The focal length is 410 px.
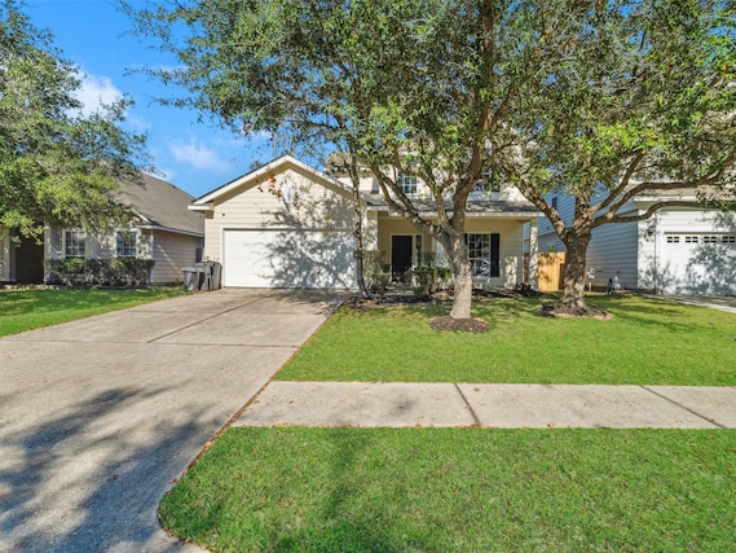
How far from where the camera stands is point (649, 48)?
6.62m

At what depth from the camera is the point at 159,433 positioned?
347 centimetres

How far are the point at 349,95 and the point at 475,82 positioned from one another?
1.94 meters

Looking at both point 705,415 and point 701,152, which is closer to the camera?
point 705,415

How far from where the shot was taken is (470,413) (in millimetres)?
3838

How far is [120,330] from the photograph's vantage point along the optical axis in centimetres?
768

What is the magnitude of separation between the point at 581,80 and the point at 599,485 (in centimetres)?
571

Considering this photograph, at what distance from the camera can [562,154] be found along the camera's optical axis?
704 cm

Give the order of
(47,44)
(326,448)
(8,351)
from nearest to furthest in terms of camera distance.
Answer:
1. (326,448)
2. (8,351)
3. (47,44)

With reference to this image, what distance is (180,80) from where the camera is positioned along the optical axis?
741 centimetres

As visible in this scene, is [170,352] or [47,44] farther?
[47,44]

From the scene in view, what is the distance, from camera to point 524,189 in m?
9.08

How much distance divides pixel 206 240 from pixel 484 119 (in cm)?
1213

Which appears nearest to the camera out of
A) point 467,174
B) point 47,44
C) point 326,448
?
point 326,448

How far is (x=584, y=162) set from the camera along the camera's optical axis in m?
6.85

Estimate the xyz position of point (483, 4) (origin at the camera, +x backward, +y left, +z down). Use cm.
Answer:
(-585, -165, -389)

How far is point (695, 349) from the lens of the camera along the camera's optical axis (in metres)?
6.49

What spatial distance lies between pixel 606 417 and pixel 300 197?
13.2 meters

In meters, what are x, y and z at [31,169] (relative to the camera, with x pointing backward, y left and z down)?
(-9.94, 8.10, -2.58)

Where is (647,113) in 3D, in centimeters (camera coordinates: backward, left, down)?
(-631, -433, -252)

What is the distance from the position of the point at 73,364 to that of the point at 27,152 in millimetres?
8425

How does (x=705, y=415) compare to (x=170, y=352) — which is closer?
(x=705, y=415)

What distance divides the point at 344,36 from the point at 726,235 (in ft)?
51.0
